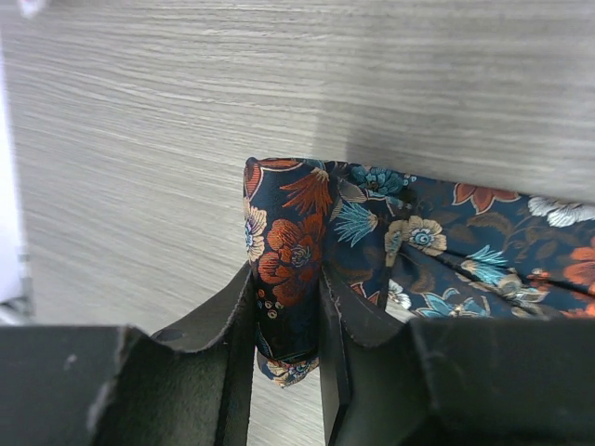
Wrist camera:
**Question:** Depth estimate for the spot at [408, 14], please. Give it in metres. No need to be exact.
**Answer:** ~0.17 metres.

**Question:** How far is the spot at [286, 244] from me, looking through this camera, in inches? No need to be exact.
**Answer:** ~4 inches.

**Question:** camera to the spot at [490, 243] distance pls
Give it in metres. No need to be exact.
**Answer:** ~0.17 metres.

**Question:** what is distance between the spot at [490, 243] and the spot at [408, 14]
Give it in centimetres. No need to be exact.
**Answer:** ~11 centimetres.

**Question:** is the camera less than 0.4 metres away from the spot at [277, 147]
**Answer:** Yep.

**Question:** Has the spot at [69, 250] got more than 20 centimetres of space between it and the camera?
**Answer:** Yep.

